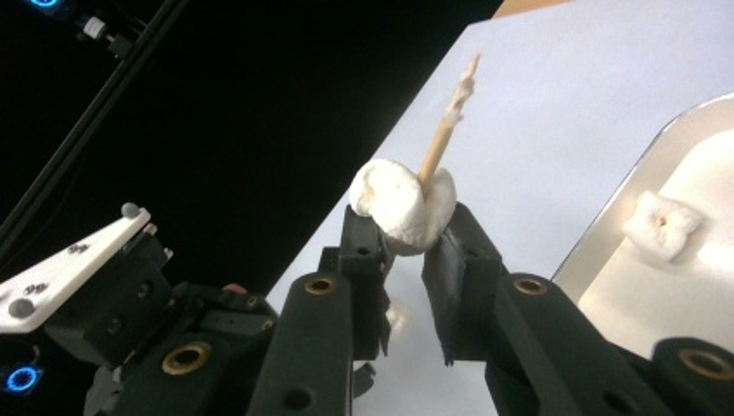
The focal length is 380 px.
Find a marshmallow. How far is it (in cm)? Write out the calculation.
Position in the image: (663, 221)
Opposite edges: (646, 252), (674, 202)
Size in pixels = √((674 - 646)² + (252 - 202)²) = 57 px
Actual size ≈ 2.6 cm
Distance from the camera = focal length × actual size / size in pixels = 380 × 2.6 / 57 = 17.3 cm
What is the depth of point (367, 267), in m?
0.076
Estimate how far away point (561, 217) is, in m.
0.232
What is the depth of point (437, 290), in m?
0.092
